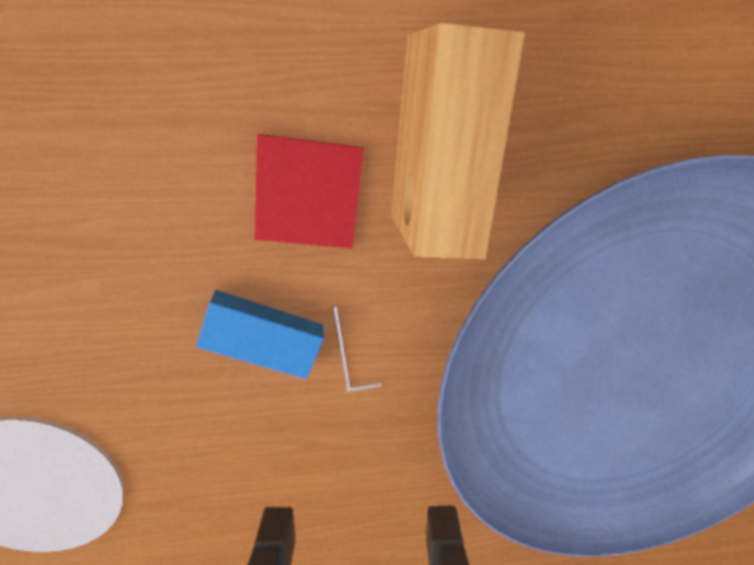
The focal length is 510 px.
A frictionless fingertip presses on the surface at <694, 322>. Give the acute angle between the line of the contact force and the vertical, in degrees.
0 degrees.

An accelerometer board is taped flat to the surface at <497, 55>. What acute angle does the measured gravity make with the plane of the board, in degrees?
90 degrees.

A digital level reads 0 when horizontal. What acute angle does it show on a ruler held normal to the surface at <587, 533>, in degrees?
51 degrees.

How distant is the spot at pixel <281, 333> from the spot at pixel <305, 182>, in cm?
7.3 cm.

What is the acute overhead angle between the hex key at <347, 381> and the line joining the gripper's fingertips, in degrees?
83 degrees.

